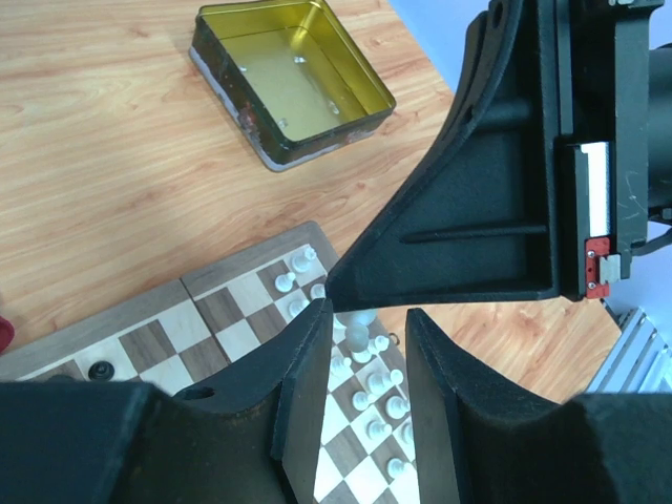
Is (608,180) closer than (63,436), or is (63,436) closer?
(63,436)

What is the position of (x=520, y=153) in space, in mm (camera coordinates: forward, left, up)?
(150, -63, 33)

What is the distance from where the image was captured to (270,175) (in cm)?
47.9

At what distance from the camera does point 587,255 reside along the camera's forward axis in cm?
13.6

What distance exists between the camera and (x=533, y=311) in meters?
0.574

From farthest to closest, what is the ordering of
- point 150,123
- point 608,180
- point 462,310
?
point 462,310, point 150,123, point 608,180

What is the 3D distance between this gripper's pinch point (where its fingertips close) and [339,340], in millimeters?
271

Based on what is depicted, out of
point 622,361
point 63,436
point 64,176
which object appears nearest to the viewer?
point 63,436

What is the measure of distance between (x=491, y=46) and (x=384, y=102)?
41.2 centimetres

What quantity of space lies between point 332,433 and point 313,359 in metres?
0.299

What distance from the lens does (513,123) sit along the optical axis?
14.2cm

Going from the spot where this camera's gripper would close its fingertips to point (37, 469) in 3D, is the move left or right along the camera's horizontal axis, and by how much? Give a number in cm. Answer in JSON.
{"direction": "left", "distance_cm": 3.0}

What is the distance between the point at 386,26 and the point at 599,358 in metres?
0.566

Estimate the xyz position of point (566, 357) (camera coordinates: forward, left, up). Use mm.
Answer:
(566, -300, -137)

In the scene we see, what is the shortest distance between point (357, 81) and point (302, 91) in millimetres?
71

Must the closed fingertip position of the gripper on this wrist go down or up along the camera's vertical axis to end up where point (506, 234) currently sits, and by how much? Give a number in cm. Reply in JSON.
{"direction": "up", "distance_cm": 2.6}

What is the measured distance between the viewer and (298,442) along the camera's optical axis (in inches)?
3.29

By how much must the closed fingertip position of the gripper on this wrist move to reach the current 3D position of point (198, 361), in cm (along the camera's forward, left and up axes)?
(20.4, 11.4, -6.4)

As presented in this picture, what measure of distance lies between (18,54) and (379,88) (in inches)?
13.88

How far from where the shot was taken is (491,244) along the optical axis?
0.157 meters

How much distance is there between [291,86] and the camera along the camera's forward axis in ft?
1.761

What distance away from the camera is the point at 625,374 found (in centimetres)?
60.5

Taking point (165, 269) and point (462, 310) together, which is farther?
point (462, 310)

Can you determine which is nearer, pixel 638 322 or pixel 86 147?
pixel 86 147

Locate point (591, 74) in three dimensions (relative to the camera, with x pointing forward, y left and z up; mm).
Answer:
(131, -77, 54)

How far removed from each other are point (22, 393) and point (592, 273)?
0.147 meters

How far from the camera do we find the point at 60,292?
0.357m
